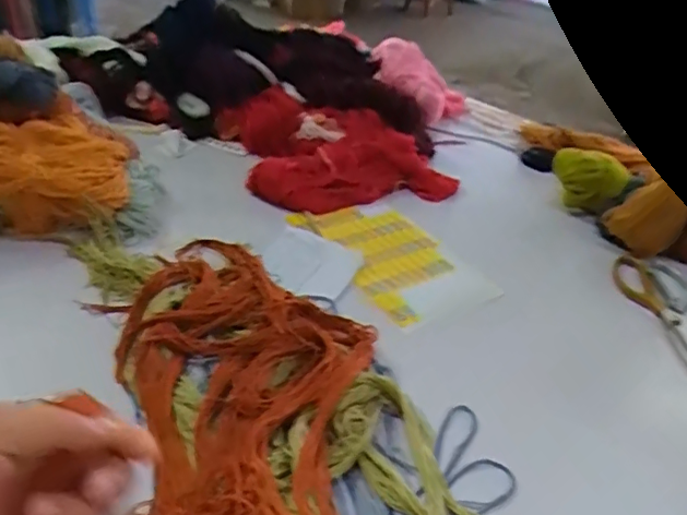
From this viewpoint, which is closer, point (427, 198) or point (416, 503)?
point (416, 503)

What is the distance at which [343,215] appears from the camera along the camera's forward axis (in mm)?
820

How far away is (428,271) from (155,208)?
34.2cm

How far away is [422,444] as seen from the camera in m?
0.529

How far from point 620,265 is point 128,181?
0.633 metres

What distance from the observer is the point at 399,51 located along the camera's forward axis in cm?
108.4

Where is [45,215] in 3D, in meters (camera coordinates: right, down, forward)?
(-0.348, -0.049, 0.715)

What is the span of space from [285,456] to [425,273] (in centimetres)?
33.4

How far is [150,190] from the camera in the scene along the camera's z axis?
2.563 ft

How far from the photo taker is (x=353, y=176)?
859 millimetres

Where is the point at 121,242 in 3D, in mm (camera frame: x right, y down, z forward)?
(-257, -17, 708)

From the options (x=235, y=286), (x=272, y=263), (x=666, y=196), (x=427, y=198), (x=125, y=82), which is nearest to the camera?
(x=235, y=286)

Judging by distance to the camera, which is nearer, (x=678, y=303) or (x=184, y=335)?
(x=184, y=335)

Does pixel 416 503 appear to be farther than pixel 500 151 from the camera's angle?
No

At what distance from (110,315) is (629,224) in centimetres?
64.3

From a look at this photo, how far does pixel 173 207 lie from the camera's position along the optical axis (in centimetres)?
76.6

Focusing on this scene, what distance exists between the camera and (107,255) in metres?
0.667

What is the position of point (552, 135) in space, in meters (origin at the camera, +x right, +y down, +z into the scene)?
(0.367, -0.214, 1.077)

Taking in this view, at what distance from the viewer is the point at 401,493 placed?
1.549ft

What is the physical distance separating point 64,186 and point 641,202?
713mm

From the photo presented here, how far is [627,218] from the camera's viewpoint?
2.607ft

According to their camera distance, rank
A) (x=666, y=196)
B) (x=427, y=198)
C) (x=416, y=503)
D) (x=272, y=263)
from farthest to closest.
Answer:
(x=427, y=198)
(x=666, y=196)
(x=272, y=263)
(x=416, y=503)

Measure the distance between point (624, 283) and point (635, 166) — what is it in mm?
274
